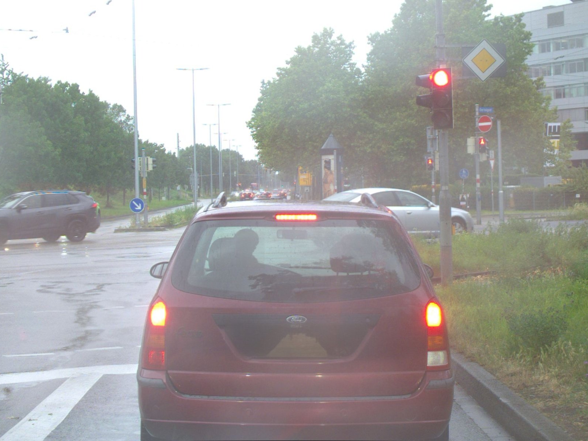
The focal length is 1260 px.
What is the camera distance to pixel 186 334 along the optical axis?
6.12m

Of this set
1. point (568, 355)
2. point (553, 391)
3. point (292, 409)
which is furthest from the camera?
point (568, 355)

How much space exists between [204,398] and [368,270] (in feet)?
3.35

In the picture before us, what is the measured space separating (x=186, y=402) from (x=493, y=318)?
6.46 m

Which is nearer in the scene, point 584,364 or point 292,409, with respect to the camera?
point 292,409

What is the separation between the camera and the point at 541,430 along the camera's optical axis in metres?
7.59

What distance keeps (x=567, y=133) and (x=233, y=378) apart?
2.48 metres

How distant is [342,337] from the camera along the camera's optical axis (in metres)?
6.07

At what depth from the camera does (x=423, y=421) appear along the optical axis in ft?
19.8

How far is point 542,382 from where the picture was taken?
29.9 feet

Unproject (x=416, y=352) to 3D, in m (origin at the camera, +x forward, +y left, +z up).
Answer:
(6.09, -0.59, -0.63)

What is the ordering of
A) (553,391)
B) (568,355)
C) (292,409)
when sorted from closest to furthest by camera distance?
1. (292,409)
2. (553,391)
3. (568,355)

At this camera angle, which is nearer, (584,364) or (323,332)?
(323,332)

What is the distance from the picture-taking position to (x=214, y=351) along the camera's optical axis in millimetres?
6099

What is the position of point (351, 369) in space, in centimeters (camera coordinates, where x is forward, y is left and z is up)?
(609, -28, -72)

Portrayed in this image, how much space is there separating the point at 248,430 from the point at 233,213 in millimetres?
1049

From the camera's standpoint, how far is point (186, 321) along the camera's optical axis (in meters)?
6.13

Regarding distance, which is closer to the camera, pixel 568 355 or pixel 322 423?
pixel 322 423

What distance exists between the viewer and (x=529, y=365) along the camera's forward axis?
985cm

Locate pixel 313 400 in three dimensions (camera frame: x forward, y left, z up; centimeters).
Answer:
(606, -9, -86)

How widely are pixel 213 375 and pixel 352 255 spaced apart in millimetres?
896

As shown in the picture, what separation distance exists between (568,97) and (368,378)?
2178 millimetres

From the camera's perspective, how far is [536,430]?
757 centimetres
